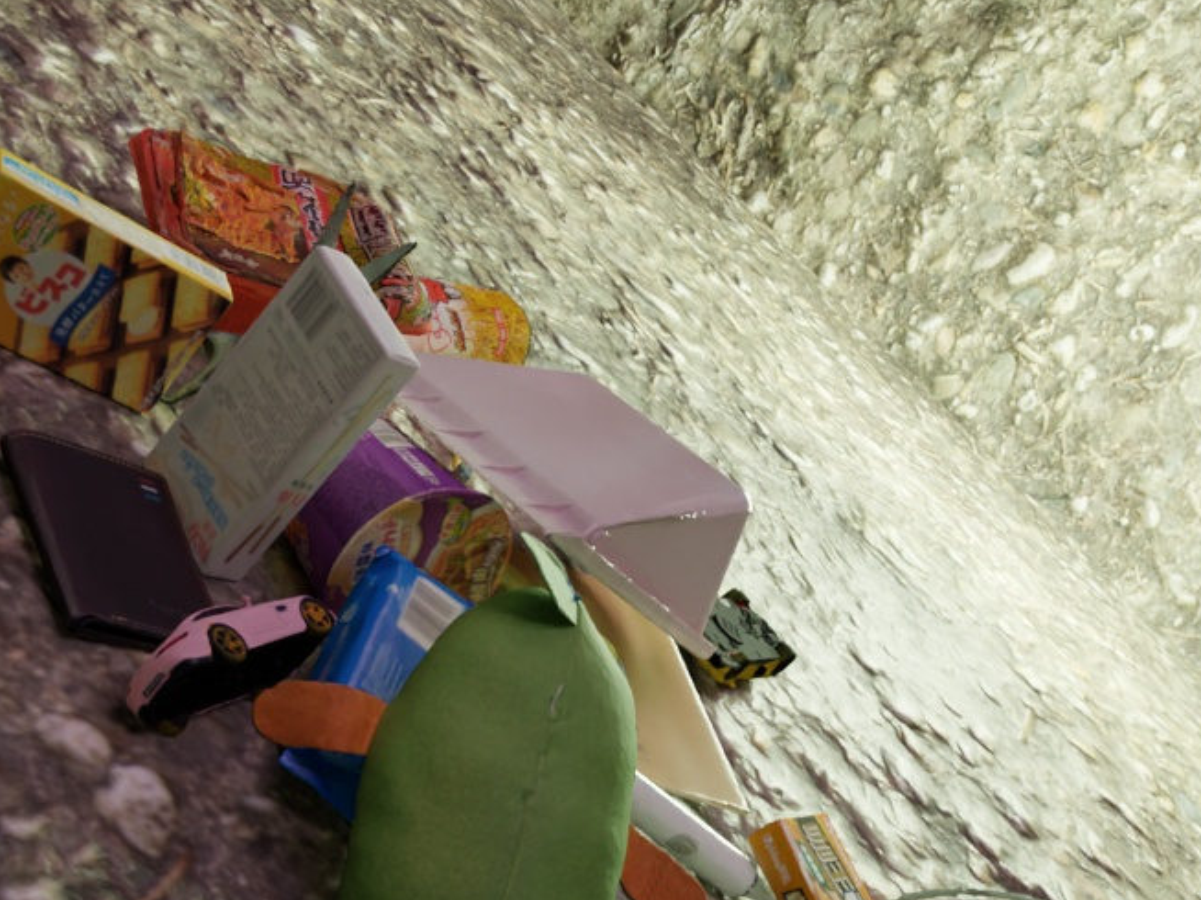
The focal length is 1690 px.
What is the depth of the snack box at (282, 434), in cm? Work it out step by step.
Opposite edges: (379, 300), (185, 535)
Physical span ≈ 15.3 cm
Apparent span = √((379 - 185)² + (535 - 300)²) = 305 px
Depth = focal length × physical span / apparent span = 1690 × 15.3 / 305 = 84.8 cm
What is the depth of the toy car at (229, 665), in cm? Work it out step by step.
Opposite edges: (124, 704), (326, 608)
Physical span ≈ 10.0 cm
Apparent span = √((326 - 124)² + (704 - 608)²) = 224 px
Depth = focal length × physical span / apparent span = 1690 × 10.0 / 224 = 75.4 cm
